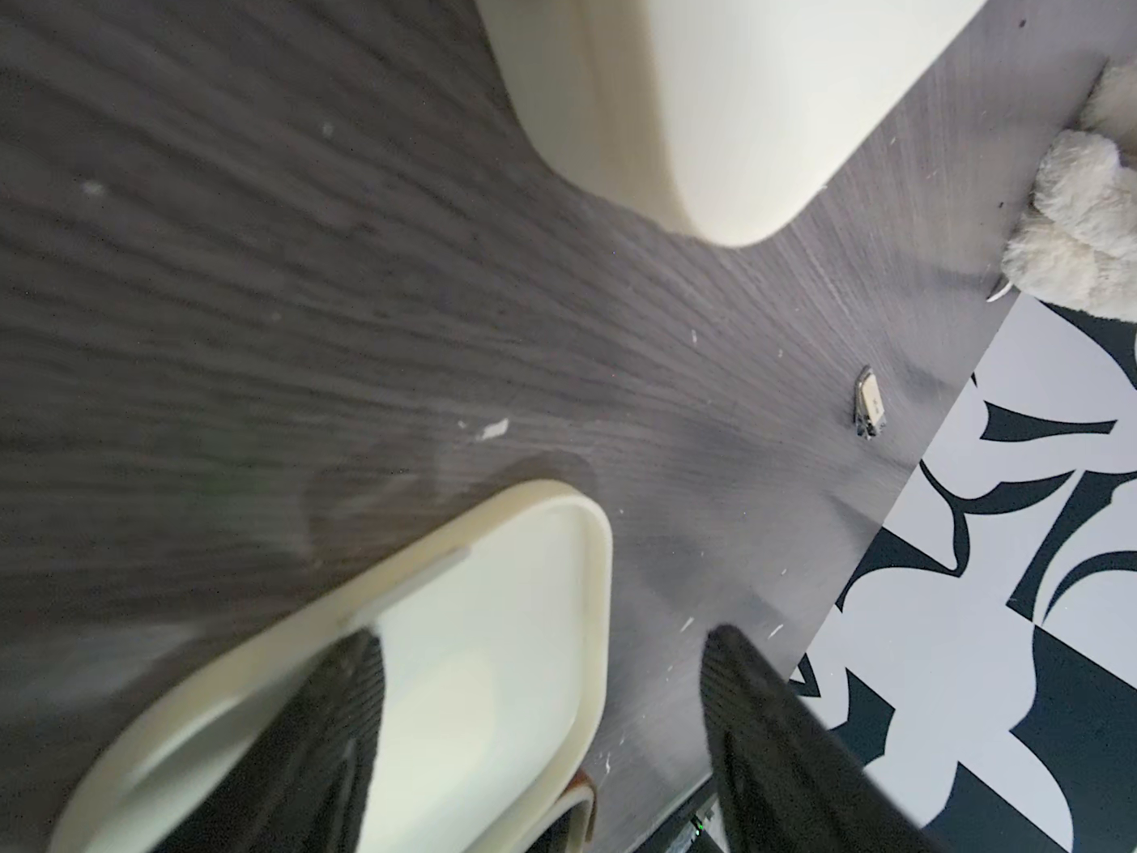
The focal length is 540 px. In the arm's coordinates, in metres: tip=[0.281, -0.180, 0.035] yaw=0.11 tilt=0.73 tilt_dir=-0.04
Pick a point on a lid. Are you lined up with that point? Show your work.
Lid: pixel (479, 601)
Where the gripper would land, going straight down: (470, 591)
Offset right in the image ≈ 0.003 m
Offset up in the image ≈ -0.004 m
Image right, in the arm's axes = (cos(yaw), sin(yaw)) = (cos(0.11), sin(0.11)) = (0.994, 0.110)
Image up, in the arm's axes = (-sin(yaw), cos(yaw)) = (-0.110, 0.994)
Move = offset right × image right + offset up × image up = 0.003 × (0.994, 0.110) + (-0.004) × (-0.110, 0.994) = (0.003, -0.004) m
New position = tip + move = (0.281, -0.180) + (0.003, -0.004) = (0.284, -0.184) m
Distance to move = √(0.003² + (-0.004)²) = 0.005 m
Lined up (within 0.02 m)? 0.005 < 0.02, so yes
